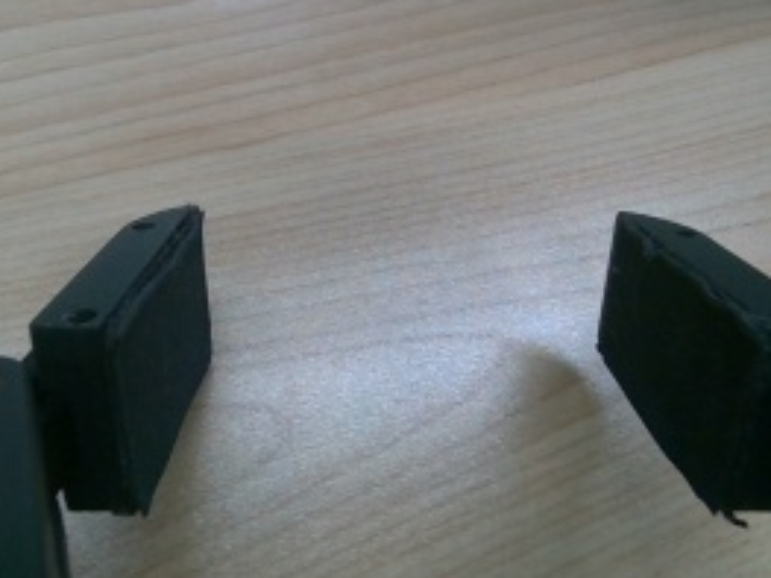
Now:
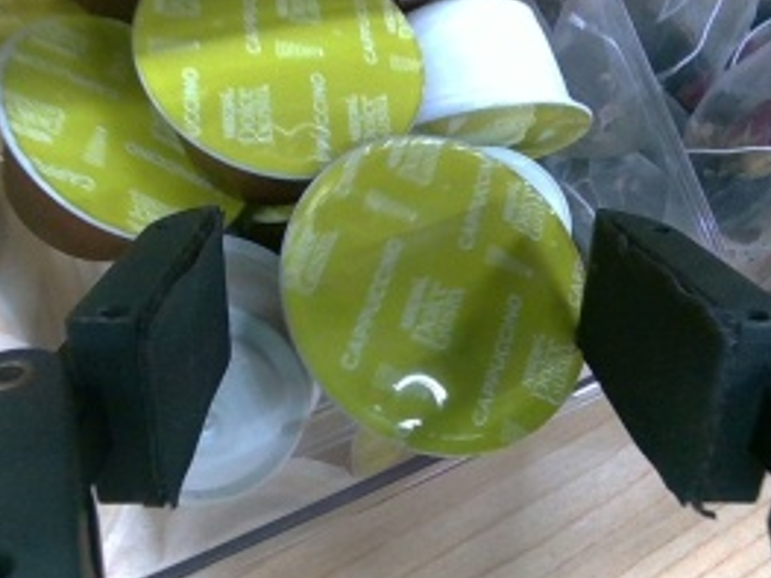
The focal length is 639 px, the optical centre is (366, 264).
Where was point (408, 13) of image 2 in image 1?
out of view
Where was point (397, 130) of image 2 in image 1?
out of view
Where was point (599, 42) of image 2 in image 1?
out of view
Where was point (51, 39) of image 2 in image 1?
out of view
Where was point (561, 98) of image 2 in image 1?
out of view
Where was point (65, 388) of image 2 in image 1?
on the gripper
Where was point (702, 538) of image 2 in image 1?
out of view
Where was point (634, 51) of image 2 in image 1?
out of view
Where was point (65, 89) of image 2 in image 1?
out of view
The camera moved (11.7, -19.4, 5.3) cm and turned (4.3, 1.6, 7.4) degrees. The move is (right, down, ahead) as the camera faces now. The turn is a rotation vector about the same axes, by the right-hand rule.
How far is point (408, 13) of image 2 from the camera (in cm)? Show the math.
Same point in image 1: out of view, so can't triangulate
Depth by eye: about 13.5 cm
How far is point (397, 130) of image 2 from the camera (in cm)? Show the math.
Same point in image 1: out of view, so can't triangulate
Depth by eye: about 11.5 cm
